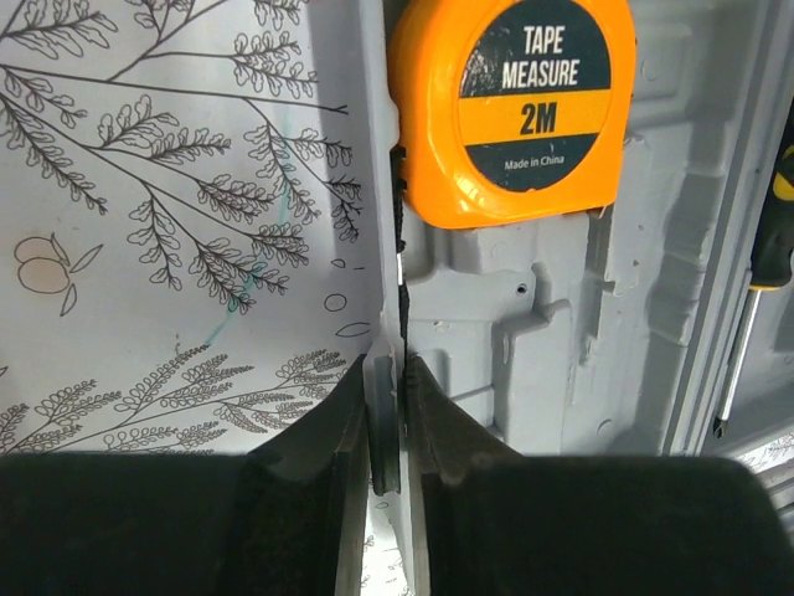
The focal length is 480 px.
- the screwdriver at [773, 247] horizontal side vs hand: Right.
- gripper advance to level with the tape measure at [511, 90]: 1.9 centimeters.
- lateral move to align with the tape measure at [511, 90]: Right: 2.8 centimeters.
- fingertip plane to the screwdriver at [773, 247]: 3.6 centimeters.
